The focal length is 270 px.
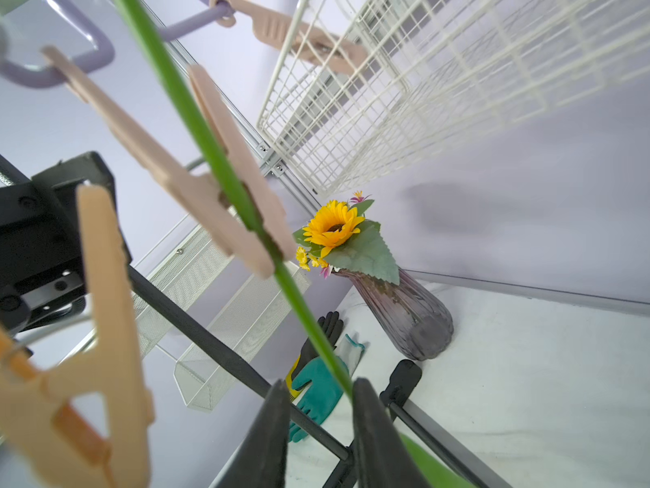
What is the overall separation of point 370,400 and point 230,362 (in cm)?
28.5

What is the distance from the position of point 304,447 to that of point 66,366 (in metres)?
0.525

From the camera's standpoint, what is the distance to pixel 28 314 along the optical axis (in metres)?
0.136

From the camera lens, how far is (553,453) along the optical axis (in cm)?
27.4

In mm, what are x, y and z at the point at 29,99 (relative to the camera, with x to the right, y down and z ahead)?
(-591, -269, 523)

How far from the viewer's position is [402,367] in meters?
0.433

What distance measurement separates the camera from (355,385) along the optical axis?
0.091 m

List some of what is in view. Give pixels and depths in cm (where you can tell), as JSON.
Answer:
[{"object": "purple vase", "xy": [397, 304], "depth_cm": 41.2}, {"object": "stem", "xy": [313, 334]}]

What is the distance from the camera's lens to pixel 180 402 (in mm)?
640

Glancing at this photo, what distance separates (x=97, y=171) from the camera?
0.389ft

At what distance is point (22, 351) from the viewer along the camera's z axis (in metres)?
0.086

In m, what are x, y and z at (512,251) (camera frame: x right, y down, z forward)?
(0.264, 0.009, 0.394)

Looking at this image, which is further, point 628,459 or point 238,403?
point 238,403

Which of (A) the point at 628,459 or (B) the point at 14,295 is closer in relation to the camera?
(B) the point at 14,295

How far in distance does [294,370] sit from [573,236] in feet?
1.899

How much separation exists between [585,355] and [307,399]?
1.454ft

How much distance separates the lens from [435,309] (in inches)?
16.92
